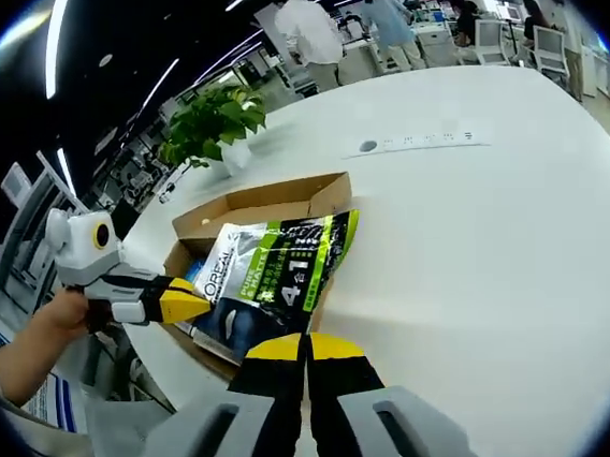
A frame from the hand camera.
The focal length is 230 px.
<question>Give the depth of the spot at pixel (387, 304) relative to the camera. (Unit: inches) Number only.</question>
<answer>9.0</answer>
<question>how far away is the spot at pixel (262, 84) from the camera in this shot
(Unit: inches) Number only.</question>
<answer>206.4</answer>
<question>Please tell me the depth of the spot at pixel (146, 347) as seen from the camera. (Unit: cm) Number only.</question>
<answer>38.2</answer>
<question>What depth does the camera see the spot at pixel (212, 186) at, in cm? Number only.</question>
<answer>76.6</answer>
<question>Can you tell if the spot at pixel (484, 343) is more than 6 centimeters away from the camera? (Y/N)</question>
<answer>Y</answer>
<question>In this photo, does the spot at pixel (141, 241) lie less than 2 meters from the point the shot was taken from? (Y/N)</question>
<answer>Y</answer>
